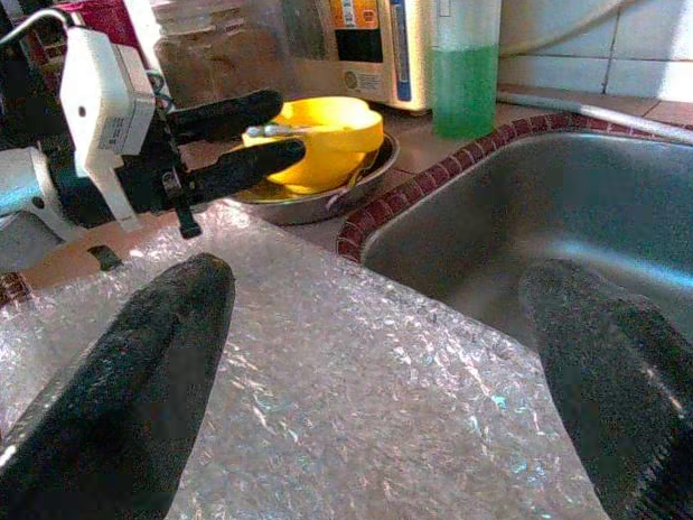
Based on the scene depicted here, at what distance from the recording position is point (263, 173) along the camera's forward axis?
27.4 centimetres

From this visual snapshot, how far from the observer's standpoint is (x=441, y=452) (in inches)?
6.09

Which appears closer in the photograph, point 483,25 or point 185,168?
point 185,168

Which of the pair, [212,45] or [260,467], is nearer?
[260,467]

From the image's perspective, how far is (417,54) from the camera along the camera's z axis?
42.7cm

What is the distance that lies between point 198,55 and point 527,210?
1.268 feet

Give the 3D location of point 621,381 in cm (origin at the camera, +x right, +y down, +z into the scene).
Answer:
(4.0, 1.8, 6.5)

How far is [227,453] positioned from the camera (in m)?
0.17

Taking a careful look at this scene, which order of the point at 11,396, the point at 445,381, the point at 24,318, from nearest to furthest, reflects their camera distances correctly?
the point at 445,381 → the point at 11,396 → the point at 24,318

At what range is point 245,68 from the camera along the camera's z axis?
0.50 metres

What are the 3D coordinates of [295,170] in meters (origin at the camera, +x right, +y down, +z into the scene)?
(-0.038, -0.066, 0.330)

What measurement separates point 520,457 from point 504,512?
1.9 centimetres

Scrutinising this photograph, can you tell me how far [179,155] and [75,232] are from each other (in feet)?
0.25

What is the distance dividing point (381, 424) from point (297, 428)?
0.107 feet

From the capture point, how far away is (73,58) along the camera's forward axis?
0.21 meters

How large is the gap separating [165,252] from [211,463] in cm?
17.5

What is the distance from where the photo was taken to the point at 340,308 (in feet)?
0.73

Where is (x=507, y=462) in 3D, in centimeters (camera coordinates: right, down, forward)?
(5.3, 6.6, 14.7)

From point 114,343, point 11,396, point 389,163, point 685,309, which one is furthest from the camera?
point 685,309

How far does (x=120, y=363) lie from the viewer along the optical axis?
6.2 cm

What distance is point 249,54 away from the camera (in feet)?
1.62

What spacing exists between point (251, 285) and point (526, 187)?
0.33 m

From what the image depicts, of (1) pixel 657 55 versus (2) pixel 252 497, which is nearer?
(2) pixel 252 497
